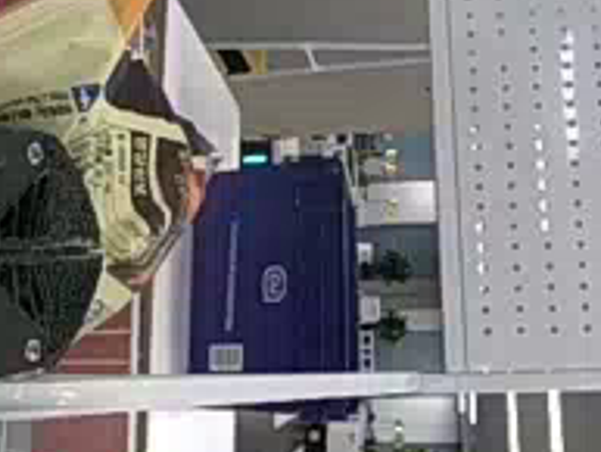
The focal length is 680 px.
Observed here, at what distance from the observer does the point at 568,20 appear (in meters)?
0.542

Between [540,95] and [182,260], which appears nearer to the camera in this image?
[540,95]

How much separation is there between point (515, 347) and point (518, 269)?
5.9cm

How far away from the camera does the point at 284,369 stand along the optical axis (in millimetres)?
1325

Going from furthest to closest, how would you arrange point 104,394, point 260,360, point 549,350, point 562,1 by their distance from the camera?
point 260,360, point 562,1, point 549,350, point 104,394

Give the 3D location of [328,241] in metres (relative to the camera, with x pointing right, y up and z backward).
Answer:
(0.058, -0.033, -1.371)

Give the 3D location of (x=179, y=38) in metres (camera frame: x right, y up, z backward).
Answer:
(-0.256, 0.395, -1.457)

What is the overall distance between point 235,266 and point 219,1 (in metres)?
1.406

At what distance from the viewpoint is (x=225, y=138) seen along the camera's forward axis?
1.758m

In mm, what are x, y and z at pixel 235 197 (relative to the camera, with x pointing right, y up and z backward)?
(-137, 58, -1446)

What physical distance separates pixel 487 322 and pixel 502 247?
0.058 metres

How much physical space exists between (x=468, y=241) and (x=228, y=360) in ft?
3.039

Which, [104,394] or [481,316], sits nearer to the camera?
[104,394]

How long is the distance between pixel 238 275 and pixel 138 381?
1.096m

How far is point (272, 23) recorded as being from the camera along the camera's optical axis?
7.967 feet

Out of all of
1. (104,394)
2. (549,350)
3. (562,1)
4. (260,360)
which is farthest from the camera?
(260,360)

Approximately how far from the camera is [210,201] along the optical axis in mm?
1457

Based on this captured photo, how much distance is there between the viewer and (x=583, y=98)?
0.527 m

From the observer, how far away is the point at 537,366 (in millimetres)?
481

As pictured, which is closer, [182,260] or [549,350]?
[549,350]

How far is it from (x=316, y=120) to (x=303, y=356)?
1747 millimetres

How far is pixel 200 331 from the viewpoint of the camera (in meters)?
1.390

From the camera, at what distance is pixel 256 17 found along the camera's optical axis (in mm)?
2442
